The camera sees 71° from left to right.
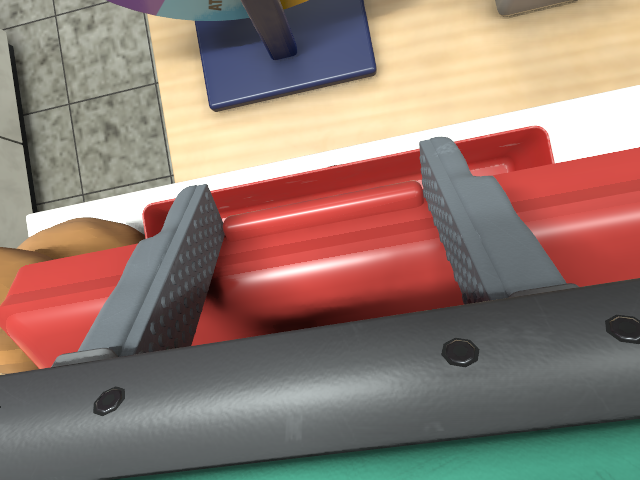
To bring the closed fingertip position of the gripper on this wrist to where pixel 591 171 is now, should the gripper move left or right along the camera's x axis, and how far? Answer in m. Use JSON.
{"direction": "right", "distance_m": 0.089}

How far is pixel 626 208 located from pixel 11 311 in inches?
8.06

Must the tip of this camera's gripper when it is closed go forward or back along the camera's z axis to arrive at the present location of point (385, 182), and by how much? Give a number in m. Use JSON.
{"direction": "forward", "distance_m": 0.160}

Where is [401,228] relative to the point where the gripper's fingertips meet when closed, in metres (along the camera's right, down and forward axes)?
(0.027, 0.014, -0.009)

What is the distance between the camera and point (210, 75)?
0.573m

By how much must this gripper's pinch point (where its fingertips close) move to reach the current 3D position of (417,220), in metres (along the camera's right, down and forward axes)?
(0.033, 0.011, -0.008)

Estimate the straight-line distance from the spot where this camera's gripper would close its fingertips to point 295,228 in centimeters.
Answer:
1.6

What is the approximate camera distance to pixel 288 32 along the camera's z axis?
50.2cm

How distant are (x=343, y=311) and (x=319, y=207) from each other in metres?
0.036

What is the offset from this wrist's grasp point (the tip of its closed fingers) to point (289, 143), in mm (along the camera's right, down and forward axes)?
(-38, -108, 426)

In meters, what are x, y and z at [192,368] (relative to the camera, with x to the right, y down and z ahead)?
(-0.019, 0.019, 0.067)

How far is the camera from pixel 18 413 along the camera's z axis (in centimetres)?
6.7

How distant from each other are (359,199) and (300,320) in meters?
0.046

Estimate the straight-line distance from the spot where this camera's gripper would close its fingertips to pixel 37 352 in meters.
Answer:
0.118

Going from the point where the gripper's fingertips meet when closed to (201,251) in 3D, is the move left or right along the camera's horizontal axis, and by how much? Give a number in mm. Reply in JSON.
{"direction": "left", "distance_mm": 34}

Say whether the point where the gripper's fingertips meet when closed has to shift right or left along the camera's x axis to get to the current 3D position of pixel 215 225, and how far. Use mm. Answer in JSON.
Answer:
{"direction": "left", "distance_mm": 34}

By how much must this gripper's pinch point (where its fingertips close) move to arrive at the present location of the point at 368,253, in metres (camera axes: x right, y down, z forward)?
(0.017, 0.022, -0.010)

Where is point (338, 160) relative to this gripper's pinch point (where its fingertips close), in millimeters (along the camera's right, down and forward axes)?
(15, -40, 170)

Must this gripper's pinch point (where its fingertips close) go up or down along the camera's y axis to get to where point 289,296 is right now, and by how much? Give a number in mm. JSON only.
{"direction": "down", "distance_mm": 36}

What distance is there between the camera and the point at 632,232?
0.134 meters
